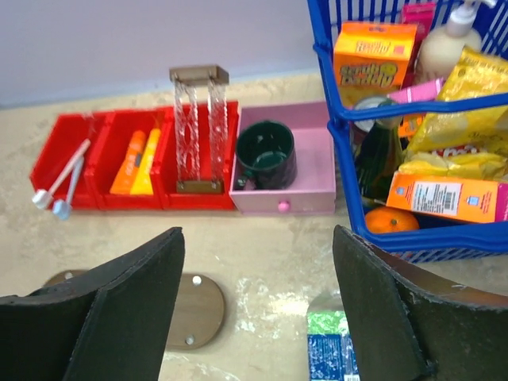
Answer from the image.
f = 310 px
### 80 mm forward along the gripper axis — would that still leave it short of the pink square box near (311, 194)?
Yes

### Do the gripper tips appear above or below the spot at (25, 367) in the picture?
Above

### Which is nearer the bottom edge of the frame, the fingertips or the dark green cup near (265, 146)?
The fingertips

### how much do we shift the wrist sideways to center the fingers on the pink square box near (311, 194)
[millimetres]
Right by 72 mm

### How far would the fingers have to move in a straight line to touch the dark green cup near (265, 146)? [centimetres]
37.9 cm

